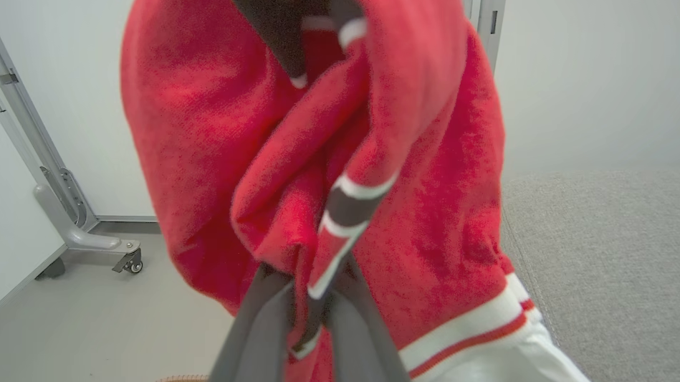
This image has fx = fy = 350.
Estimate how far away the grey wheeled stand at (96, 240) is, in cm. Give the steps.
Real span ≈ 28.9 cm
Edges: (41, 207), (142, 268)
Span in pixels = √((142 - 41)² + (268 - 207)²) = 118 px
Distance = focal length × real span / span in pixels = 350 × 28.9 / 118 = 85.7 cm
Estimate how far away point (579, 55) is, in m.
0.569
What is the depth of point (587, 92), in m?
0.595
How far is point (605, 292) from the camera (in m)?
0.271
